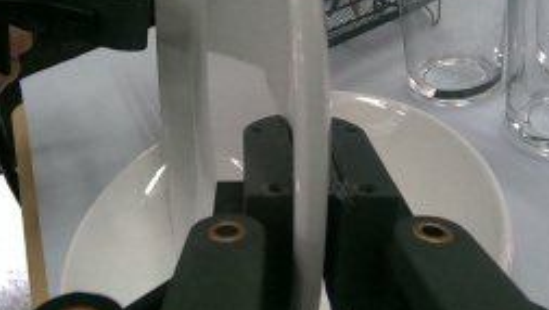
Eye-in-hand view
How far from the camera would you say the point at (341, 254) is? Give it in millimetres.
Maybe 79 mm.
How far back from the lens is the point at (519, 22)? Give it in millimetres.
Depth: 211 mm.
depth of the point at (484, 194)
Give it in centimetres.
Somewhere near 20.6 cm.
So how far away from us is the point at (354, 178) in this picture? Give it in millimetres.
I'd say 82 mm.
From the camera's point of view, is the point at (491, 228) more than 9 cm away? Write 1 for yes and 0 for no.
1
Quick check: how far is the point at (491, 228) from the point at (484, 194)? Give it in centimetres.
Straight line: 1.9 cm.
